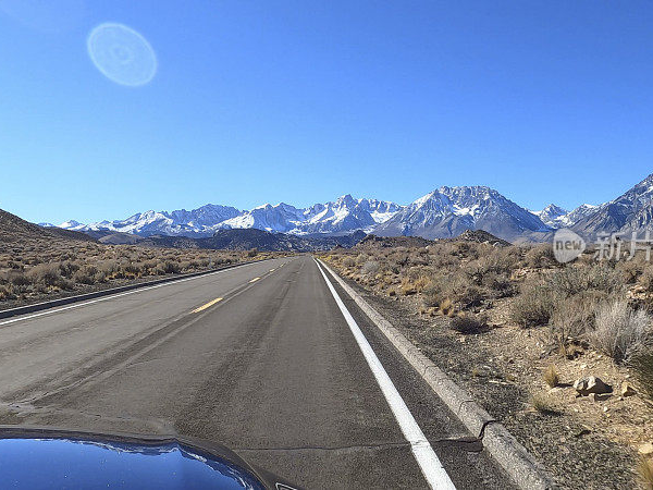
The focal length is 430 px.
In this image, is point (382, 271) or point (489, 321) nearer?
point (489, 321)

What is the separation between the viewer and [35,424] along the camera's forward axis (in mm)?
4132

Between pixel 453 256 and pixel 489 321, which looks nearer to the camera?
pixel 489 321

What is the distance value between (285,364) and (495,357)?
3094 millimetres

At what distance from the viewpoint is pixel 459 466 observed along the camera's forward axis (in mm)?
3275

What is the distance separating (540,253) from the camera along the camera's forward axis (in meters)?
16.3

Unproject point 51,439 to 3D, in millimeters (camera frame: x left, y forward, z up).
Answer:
(1510, 2521, -1076)

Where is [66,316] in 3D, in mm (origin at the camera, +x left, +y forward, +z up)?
(6397, 11282, -1776)

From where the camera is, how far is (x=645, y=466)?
282 centimetres

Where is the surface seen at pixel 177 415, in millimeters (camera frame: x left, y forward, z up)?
(1447, 4385, -1676)

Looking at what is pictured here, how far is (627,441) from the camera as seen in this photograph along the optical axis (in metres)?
3.45

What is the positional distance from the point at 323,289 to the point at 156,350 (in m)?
11.7

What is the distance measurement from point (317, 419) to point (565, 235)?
77.3 ft

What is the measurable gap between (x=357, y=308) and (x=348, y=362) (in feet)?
20.0

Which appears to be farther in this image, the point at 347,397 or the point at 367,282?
the point at 367,282

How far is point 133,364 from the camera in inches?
253

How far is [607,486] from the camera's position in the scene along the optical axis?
9.30ft

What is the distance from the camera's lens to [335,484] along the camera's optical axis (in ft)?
10.1

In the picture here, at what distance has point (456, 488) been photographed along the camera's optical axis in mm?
2969

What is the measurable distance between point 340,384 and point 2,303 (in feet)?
42.3

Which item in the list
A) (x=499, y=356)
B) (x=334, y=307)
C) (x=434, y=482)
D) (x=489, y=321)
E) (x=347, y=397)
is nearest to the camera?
(x=434, y=482)

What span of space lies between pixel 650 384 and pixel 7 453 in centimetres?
464

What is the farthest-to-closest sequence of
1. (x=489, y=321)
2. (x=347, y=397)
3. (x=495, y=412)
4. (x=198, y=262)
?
1. (x=198, y=262)
2. (x=489, y=321)
3. (x=347, y=397)
4. (x=495, y=412)
